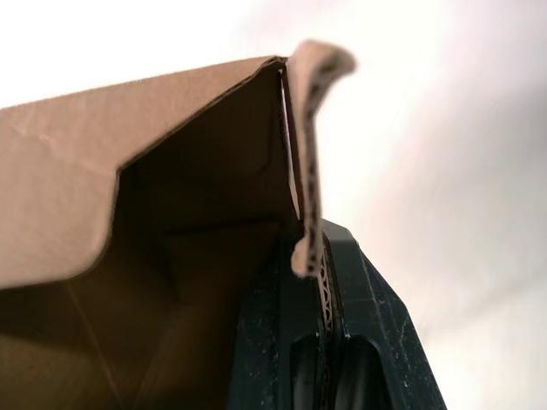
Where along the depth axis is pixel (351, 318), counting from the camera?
Its depth is about 6.1 centimeters.

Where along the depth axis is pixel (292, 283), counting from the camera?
Its depth is about 6.8 centimeters.

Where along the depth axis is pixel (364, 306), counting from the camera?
Its depth is about 6.3 centimeters.

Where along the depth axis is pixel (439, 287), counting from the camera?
Its depth is about 18.8 centimeters.

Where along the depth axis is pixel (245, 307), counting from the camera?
Its depth is about 6.5 centimeters.

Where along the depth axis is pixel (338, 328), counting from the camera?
Its depth is about 6.0 centimeters.

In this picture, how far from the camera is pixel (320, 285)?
Looks like 6.8 centimeters.

